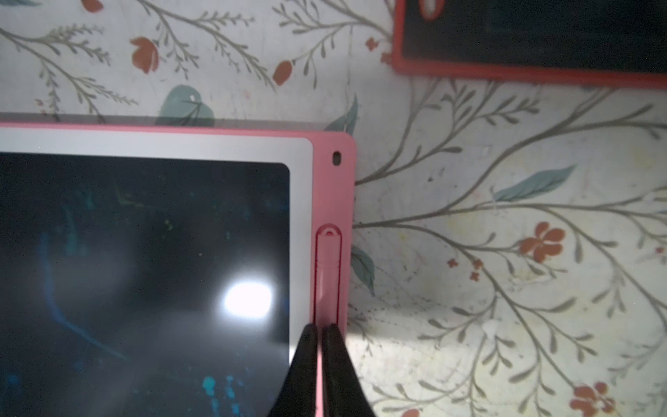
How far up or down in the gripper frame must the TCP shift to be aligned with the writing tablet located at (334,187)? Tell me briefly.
Around 2 inches up, I think.
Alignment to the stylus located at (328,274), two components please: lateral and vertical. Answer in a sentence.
Move the gripper 0 inches right and 1 inch up.
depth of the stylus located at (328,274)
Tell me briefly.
Looks like 4 inches.
